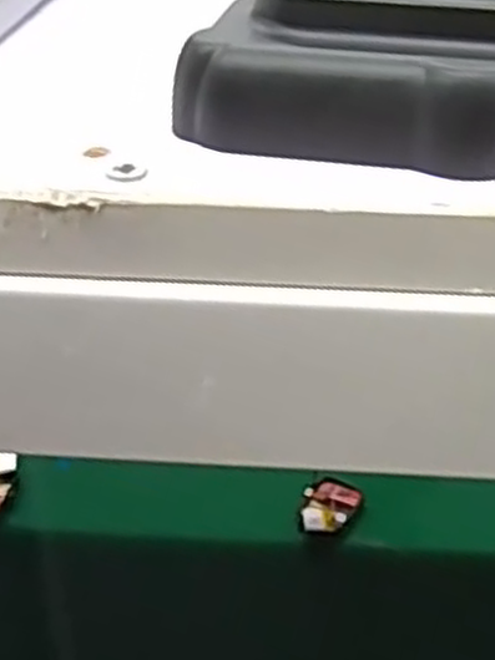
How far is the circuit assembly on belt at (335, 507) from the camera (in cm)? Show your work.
Endpoints: (299, 507), (363, 507)
True size ≈ 4.5 cm
Size in the image = 363 - 299 = 64 px
Focal length ≈ 920 px
Depth = focal length × true size / size in the image = 920 × 4.5 / 64 = 64.7 cm
